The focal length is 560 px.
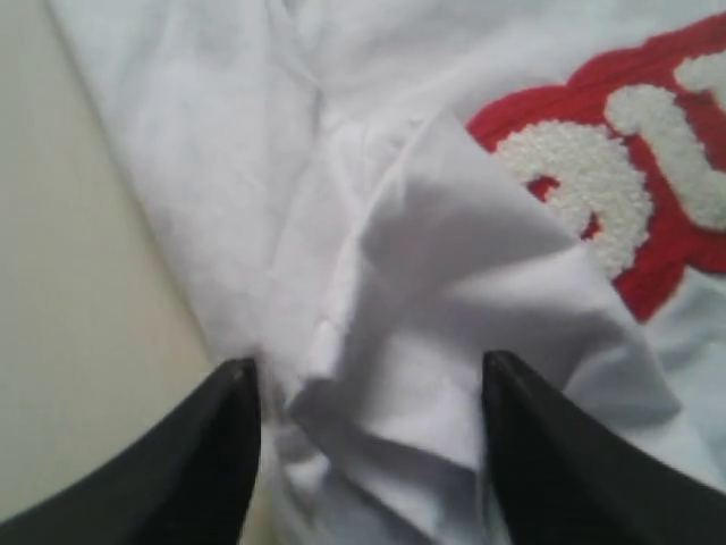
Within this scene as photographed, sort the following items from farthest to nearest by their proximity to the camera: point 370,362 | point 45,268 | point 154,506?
point 45,268
point 370,362
point 154,506

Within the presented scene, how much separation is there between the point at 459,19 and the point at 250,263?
9.7 cm

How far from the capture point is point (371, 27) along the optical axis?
0.552ft

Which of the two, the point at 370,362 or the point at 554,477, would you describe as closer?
the point at 554,477

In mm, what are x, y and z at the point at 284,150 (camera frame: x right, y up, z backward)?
(-21, 26, -152)

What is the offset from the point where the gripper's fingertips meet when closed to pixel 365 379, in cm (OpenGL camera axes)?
(-0.1, 0.3, -0.1)

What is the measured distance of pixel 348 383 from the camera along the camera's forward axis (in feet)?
0.388

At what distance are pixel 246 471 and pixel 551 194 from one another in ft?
0.343

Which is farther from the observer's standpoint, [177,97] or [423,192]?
[177,97]

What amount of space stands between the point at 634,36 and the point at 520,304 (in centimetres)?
9.9

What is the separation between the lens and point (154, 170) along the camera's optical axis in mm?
152

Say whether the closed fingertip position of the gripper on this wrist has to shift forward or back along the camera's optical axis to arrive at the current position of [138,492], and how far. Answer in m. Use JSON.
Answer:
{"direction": "back", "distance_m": 0.050}

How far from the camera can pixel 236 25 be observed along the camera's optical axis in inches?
6.40

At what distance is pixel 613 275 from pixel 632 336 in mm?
29

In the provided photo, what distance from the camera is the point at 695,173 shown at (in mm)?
154

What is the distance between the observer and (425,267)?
0.412 ft

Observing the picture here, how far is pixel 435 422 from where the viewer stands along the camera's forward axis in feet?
0.386

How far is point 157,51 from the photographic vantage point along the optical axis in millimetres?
161

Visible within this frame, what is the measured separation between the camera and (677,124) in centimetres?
15.9

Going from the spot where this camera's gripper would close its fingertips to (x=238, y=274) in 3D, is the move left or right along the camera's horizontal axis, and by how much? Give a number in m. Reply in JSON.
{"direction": "left", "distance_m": 0.033}

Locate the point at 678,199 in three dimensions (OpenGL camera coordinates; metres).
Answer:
(0.086, 0.013, -0.153)

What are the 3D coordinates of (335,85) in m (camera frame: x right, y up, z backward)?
(-0.007, 0.047, -0.164)

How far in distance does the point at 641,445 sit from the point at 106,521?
0.363ft

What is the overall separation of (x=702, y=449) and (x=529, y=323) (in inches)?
1.99

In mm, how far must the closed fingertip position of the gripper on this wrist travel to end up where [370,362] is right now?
7

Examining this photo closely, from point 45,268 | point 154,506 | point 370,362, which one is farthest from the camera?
point 45,268
